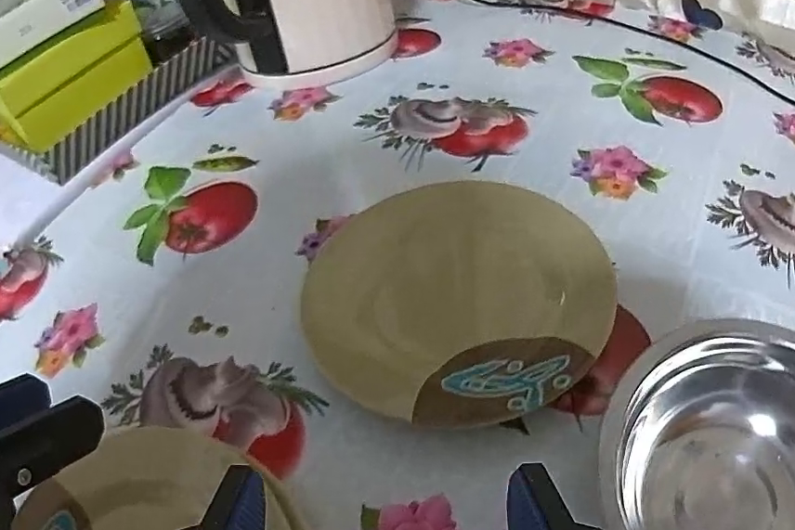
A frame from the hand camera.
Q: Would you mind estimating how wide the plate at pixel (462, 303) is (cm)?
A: roughly 14.8 centimeters
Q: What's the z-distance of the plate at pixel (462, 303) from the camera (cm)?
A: It's 27.2 centimeters away.
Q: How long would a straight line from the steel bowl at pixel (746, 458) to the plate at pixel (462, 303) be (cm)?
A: About 15.1 centimeters.
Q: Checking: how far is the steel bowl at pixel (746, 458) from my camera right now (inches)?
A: Roughly 8.0 inches.
